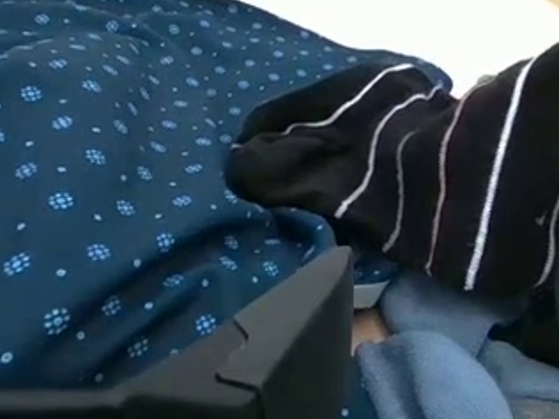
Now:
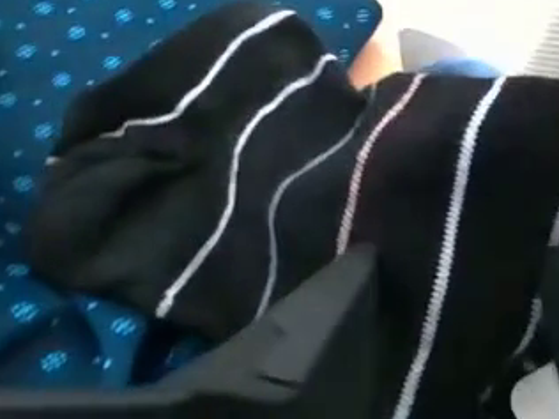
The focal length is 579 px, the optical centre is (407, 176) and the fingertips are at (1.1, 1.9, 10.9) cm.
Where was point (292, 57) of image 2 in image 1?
[417, 84]
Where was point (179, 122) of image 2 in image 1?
[334, 124]
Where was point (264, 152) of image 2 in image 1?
[397, 128]
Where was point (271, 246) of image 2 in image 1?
[399, 174]
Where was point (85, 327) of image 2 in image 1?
[290, 224]
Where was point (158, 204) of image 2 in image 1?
[323, 166]
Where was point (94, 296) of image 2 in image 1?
[292, 206]
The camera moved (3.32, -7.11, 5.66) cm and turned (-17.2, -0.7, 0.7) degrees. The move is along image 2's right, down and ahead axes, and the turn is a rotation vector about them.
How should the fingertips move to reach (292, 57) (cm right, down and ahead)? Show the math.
Same point in image 1: (417, 84)
Lens distortion: small
With the camera's turn undone = (417, 84) rotated by (17.2, 0.7, -0.7) degrees = (423, -109)
Disparity in y = -109 - 57 = -166 px
Pixels from centre = -109 - 176 = -285 px
Depth = (focal length * move down - pixels from centre * move ahead) / disparity = (579 * (-7.11) - (-285) * 5.66) / (-166) = (-4116.69 - (-1613.1)) / (-166) = -2503.59 / (-166) = 15.1 cm
Right of the camera = (x - centre x) * depth / focal length = (292 - 407) * 15.1 / 579 = -3.0 cm
Down from the camera = (y - centre y) * depth / focal length = (57 - 176) * 15.1 / 579 = -3.1 cm
Offset = (right, down, depth) - fingertips = (-3.0, -3.1, 15.1) - (1.1, 1.9, 10.9) = (-4.1, -5.0, 4.2) cm
Between the fingers? no
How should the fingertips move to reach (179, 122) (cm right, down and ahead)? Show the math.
Same point in image 1: (334, 124)
Lens distortion: small
With the camera's turn undone = (334, 124) rotated by (17.2, 0.7, -0.7) degrees = (334, -61)
Disparity in y = -61 - 122 = -183 px
Pixels from centre = -61 - 176 = -237 px
Depth = (focal length * move down - pixels from centre * move ahead) / disparity = (579 * (-7.11) - (-237) * 5.66) / (-183) = (-4116.69 - (-1341.42)) / (-183) = -2775.27 / (-183) = 15.2 cm
Right of the camera = (x - centre x) * depth / focal length = (179 - 407) * 15.2 / 579 = -6.0 cm
Down from the camera = (y - centre y) * depth / focal length = (122 - 176) * 15.2 / 579 = -1.4 cm
Offset = (right, down, depth) - fingertips = (-6.0, -1.4, 15.2) - (1.1, 1.9, 10.9) = (-7.1, -3.3, 4.3) cm
Between the fingers? no
